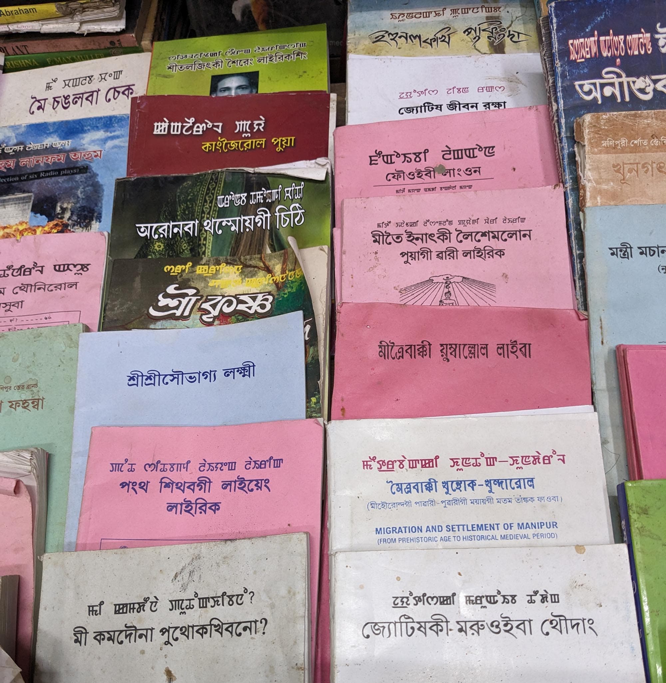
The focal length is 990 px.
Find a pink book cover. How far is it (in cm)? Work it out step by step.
Location: (456, 360)
Endpoints: (335, 363), (587, 358)
Size in pixels = √((587 − 335)² + (363 − 358)²) = 252 px
Physical size ≈ 14.4 cm
Depth = focal length × physical size / size in pixels = 990 × 14.4 / 252 = 56.6 cm
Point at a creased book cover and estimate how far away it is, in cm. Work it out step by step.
Location: (218, 213)
Endpoints: (113, 220), (328, 207)
Size in pixels = √((328 − 113)² + (220 − 207)²) = 215 px
Physical size ≈ 13.8 cm
Depth = focal length × physical size / size in pixels = 990 × 13.8 / 215 = 63.5 cm
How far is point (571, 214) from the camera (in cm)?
59.9
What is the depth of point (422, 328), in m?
0.571
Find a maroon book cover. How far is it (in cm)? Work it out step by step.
Location: (227, 131)
Endpoints: (129, 139), (334, 123)
Size in pixels = √((334 − 129)² + (139 − 123)²) = 206 px
Physical size ≈ 14.0 cm
Depth = focal length × physical size / size in pixels = 990 × 14.0 / 206 = 67.3 cm
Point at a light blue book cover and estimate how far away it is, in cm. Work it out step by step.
Location: (185, 384)
Endpoints: (75, 417), (302, 347)
Size in pixels = √((302 − 75)² + (417 − 347)²) = 238 px
Physical size ≈ 14.0 cm
Depth = focal length × physical size / size in pixels = 990 × 14.0 / 238 = 58.2 cm
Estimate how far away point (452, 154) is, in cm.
63.2
